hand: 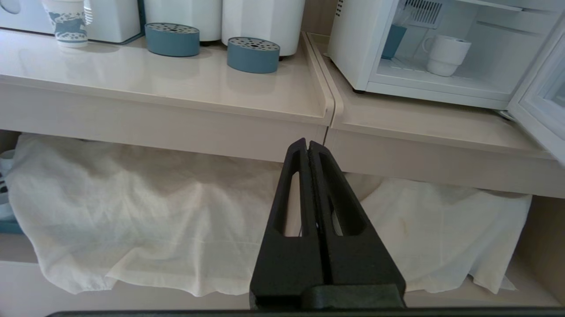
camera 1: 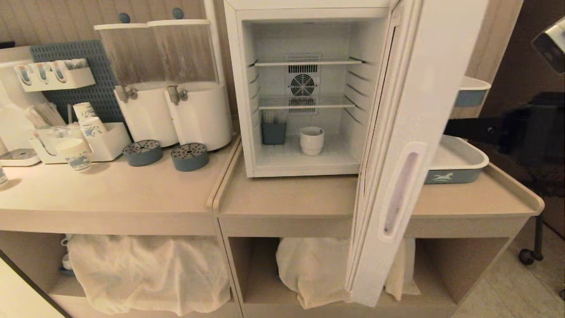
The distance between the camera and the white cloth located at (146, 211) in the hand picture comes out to 72.2 cm.
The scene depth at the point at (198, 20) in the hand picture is 71.4 cm.
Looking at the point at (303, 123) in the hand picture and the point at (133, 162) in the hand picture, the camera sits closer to the point at (303, 123) in the hand picture.
